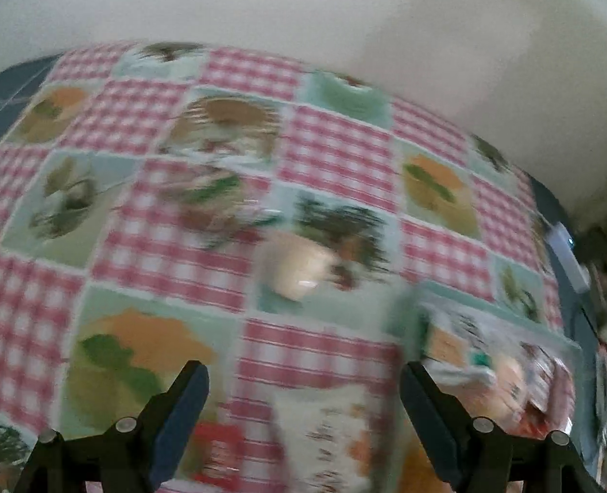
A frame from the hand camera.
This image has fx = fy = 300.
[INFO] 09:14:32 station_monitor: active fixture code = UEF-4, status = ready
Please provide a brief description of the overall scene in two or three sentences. A table stands against a pale wall and is covered with a tablecloth of pink checks and printed food pictures. A white packet, a red packet, a pale rounded object and a partly transparent item with green on it lie on the table, and a pale green container filled with assorted items stands on the right. Black gripper fingers are visible at the bottom edge.
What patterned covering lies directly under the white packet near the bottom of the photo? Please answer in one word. Tablecloth
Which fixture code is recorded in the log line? UEF-4
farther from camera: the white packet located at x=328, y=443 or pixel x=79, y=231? The more distant is pixel x=79, y=231.
